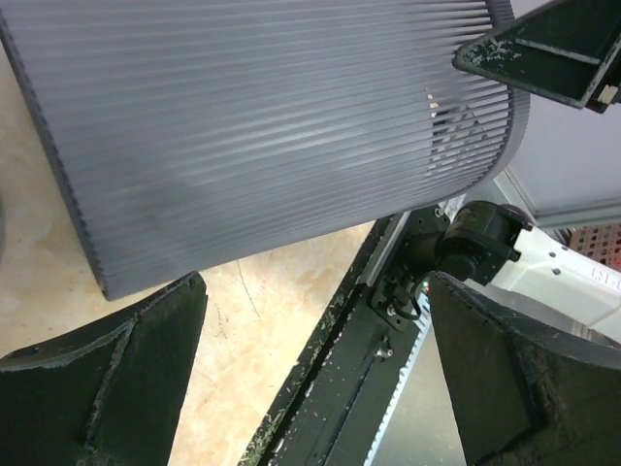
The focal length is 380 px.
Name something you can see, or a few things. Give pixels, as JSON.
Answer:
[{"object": "container", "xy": [273, 127]}]

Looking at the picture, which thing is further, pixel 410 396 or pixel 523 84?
pixel 410 396

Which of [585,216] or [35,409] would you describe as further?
[585,216]

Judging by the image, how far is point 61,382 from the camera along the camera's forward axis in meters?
0.066

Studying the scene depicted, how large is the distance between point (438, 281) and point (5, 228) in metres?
0.316

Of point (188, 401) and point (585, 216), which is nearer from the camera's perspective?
point (188, 401)

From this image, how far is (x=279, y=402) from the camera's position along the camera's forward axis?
402mm

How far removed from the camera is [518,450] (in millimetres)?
83

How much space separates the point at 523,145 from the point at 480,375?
681 mm

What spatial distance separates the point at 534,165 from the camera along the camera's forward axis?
2.254ft

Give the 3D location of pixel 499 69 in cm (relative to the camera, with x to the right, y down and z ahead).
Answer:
(11.1, -9.9, 22.7)

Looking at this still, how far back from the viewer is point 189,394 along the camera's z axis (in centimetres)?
34.6

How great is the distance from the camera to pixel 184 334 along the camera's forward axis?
0.411ft

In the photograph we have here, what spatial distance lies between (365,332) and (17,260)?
14.04 inches

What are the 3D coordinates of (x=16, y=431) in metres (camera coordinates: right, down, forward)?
(-0.047, 0.031, 0.059)

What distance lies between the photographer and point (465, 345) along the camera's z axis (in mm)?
111

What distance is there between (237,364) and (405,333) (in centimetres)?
23.5

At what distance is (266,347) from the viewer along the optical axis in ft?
1.295
